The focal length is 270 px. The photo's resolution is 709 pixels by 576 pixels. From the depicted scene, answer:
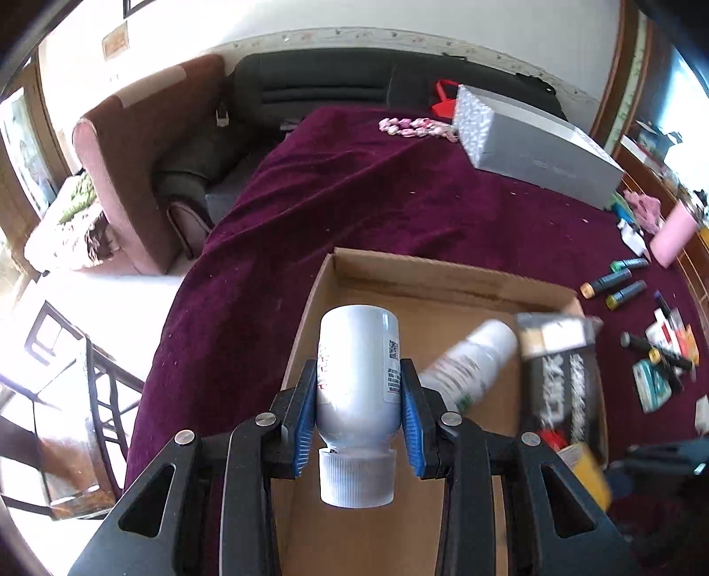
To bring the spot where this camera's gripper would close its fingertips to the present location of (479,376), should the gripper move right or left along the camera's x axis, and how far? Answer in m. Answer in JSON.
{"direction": "right", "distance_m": 0.067}

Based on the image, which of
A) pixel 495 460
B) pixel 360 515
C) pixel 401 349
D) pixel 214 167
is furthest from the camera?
pixel 214 167

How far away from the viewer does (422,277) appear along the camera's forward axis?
0.181m

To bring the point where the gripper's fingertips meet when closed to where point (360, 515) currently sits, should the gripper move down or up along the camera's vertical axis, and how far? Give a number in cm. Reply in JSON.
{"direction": "down", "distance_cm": 8.4}

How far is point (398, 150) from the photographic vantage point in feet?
1.007

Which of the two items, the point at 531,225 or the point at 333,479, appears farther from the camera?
the point at 531,225

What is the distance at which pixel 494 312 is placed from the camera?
0.191m

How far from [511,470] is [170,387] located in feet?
0.623

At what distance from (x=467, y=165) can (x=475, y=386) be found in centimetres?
32.3

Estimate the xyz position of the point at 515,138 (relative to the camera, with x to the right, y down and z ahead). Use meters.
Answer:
(0.214, -0.216, 0.270)

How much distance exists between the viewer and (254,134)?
1.069 m

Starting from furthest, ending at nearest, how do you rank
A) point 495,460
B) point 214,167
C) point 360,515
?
point 214,167 > point 360,515 > point 495,460

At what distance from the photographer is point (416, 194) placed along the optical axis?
0.914ft

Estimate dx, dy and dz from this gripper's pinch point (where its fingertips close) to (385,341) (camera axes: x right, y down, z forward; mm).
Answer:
(11, -19, -29)

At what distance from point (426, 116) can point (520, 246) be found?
0.356m

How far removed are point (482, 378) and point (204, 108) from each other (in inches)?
59.06

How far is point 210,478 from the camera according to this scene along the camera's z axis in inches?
2.46

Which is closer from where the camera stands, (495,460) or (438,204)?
(495,460)

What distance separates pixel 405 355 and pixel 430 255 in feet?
0.317

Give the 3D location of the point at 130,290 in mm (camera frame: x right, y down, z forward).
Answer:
(-1160, -47, 1047)

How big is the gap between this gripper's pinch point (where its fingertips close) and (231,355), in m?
0.087

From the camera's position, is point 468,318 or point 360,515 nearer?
point 360,515

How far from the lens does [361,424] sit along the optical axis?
0.086 m

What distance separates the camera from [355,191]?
25.3cm

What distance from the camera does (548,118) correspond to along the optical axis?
0.348 meters

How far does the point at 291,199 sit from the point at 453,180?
0.197 meters

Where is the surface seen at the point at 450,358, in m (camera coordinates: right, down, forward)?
(0.053, 0.032, 0.143)
